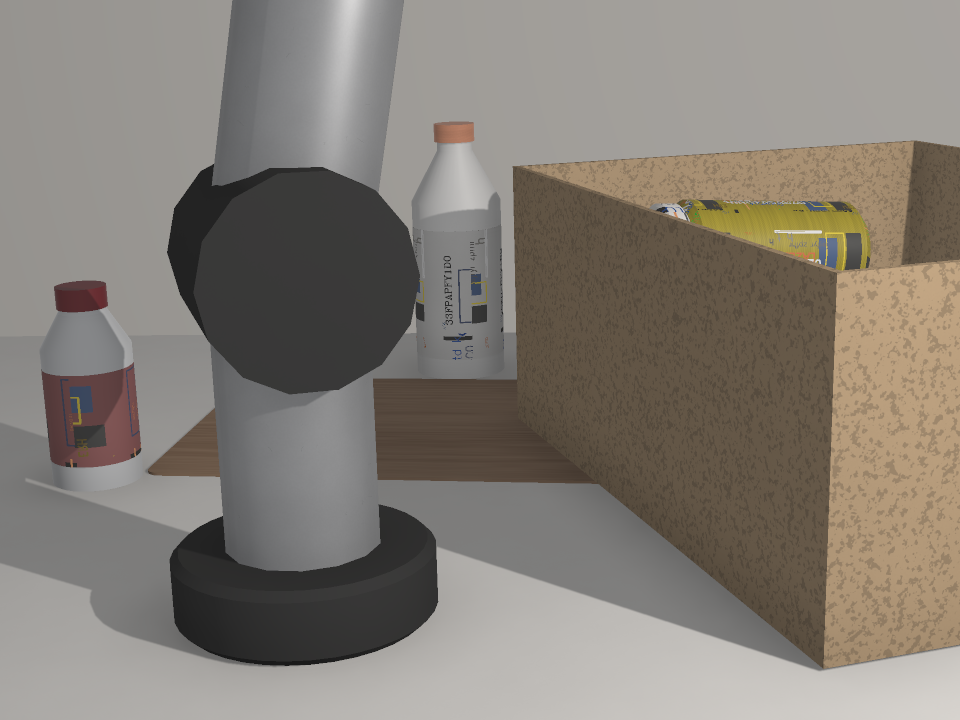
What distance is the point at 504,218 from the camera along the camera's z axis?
11.905 feet

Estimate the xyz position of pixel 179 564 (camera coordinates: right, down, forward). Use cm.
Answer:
(-13.6, 9.3, 66.2)

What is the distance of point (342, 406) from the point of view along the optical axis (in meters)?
0.64

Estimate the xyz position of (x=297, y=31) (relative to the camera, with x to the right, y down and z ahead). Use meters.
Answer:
(-0.075, -0.134, 0.597)

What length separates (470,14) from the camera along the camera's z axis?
3534mm

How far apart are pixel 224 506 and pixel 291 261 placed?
131mm

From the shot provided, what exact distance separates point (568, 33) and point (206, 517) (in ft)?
9.18

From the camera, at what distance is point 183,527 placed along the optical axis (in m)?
0.81

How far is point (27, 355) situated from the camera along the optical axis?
1205 millimetres

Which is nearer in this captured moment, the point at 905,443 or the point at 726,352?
the point at 905,443

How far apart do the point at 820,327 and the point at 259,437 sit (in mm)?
243

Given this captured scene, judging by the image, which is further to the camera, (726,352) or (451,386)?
(451,386)

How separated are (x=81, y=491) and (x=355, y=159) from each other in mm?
351

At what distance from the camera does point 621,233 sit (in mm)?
781

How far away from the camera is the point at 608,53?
3432 millimetres

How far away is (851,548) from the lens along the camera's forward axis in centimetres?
60.7

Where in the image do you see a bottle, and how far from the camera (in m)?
(458, 262), 1.072 m

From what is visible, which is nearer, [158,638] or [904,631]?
[904,631]
